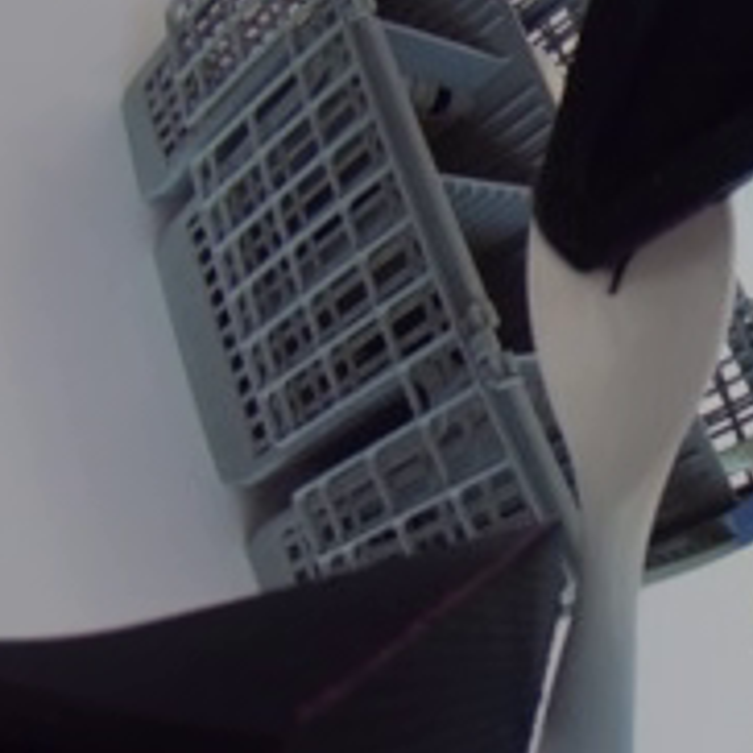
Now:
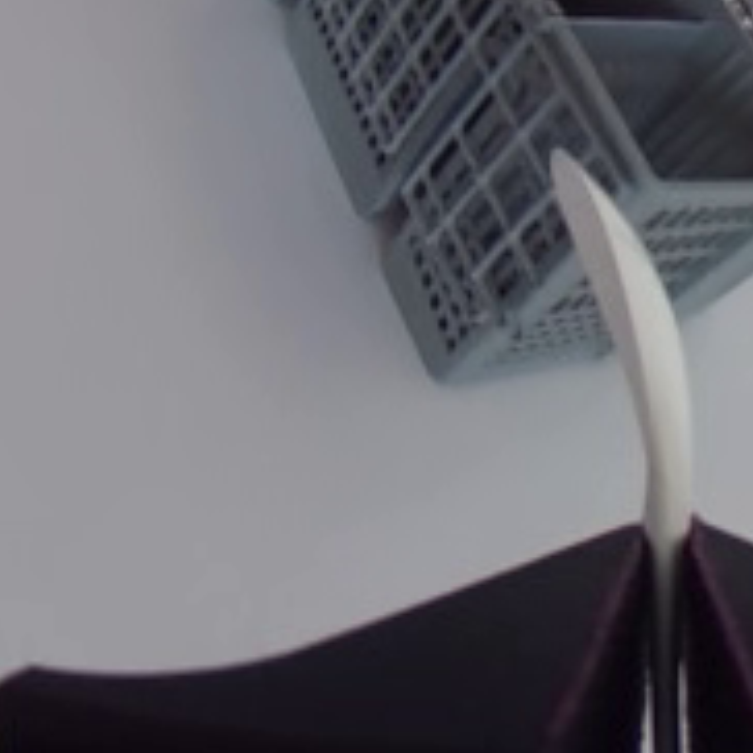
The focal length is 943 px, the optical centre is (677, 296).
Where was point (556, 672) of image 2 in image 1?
on the gripper
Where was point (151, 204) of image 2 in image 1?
out of view
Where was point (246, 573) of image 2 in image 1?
out of view
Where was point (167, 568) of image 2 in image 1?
out of view
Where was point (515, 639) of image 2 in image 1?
on the gripper
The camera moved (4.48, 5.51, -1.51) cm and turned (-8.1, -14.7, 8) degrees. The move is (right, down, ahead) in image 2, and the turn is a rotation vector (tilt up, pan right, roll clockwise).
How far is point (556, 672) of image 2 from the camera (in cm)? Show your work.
Same point in image 1: it moves with the camera, so can't triangulate
Depth by eye ~ 6.1 cm
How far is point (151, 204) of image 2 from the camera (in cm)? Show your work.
Same point in image 1: out of view, so can't triangulate
Depth by eye ~ 25.3 cm
